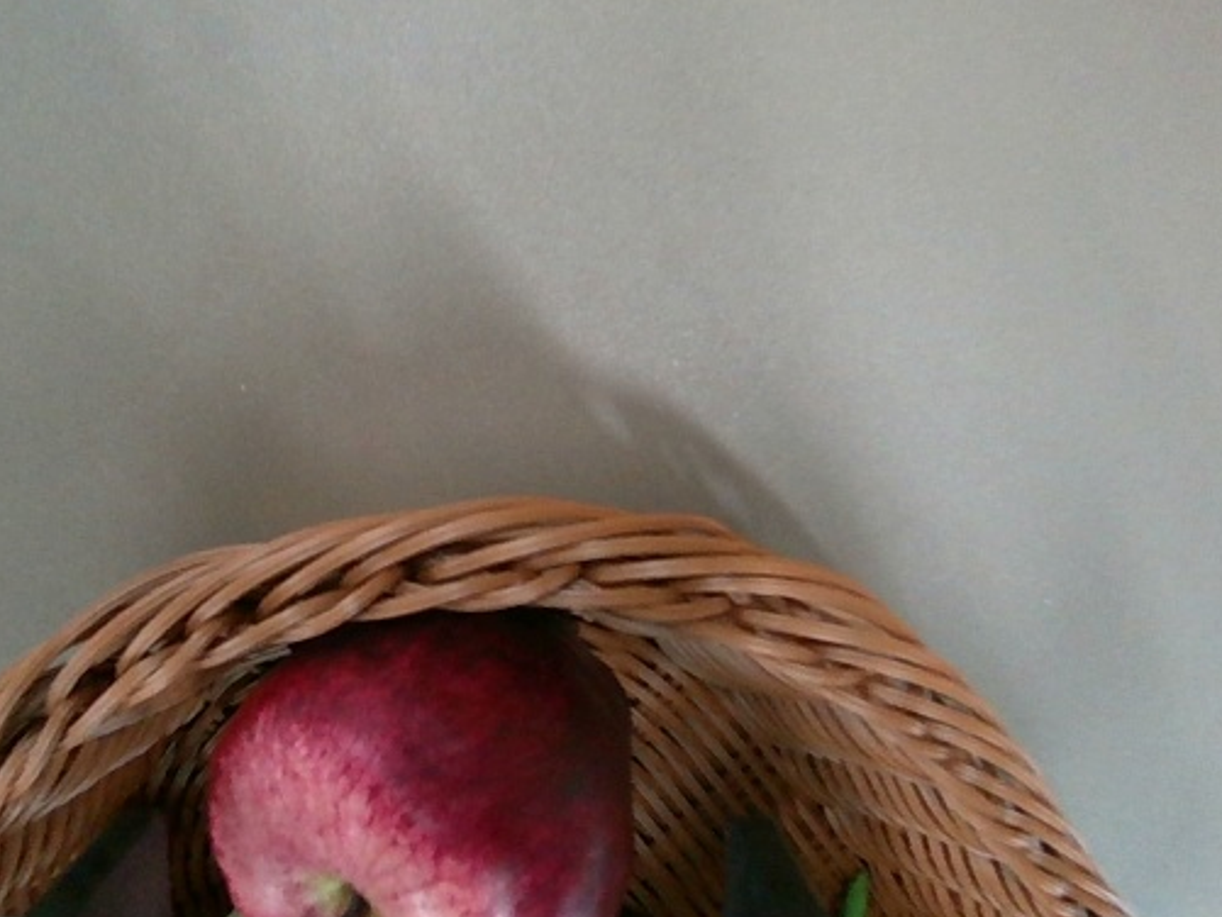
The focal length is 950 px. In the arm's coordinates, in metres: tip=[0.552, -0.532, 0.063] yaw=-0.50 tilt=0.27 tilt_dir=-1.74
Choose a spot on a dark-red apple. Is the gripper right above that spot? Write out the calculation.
Dark-red apple: pixel (425, 859)
Spot straight below the gripper: (445, 870)
Gap right in the image ≈ -0.003 m
Gap up in the image ≈ 0.018 m
Image right, in the arm's axes = (cos(yaw), sin(yaw)) = (cos(-0.50), sin(-0.50)) = (0.878, -0.479)
Image up, in the arm's axes = (-sin(yaw), cos(yaw)) = (0.479, 0.878)
Move = gap right × image right + gap up × image up = -0.003 × (0.878, -0.479) + 0.018 × (0.479, 0.878) = (0.006, 0.017) m
Target = tip + move = (0.552, -0.532) + (0.006, 0.017) = (0.558, -0.515) m
Length of the move = √(0.006² + 0.017²) = 0.018 m
Lined up (within 0.02 m)? 0.018 < 0.02, so yes
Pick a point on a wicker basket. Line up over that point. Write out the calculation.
Wicker basket: pixel (523, 559)
Spot straight below the gripper: (445, 870)
Gap right in the image ≈ 0.014 m
Gap up in the image ≈ 0.057 m
Image right, in the arm's axes = (cos(yaw), sin(yaw)) = (cos(-0.50), sin(-0.50)) = (0.878, -0.479)
Image up, in the arm's axes = (-sin(yaw), cos(yaw)) = (0.479, 0.878)
Move = gap right × image right + gap up × image up = 0.014 × (0.878, -0.479) + 0.057 × (0.479, 0.878) = (0.040, 0.043) m
Target = tip + move = (0.552, -0.532) + (0.040, 0.043) = (0.592, -0.489) m
Length of the move = √(0.040² + 0.043²) = 0.059 m
Already lined up (within 0.02 m)? 0.059 ≥ 0.02, so no
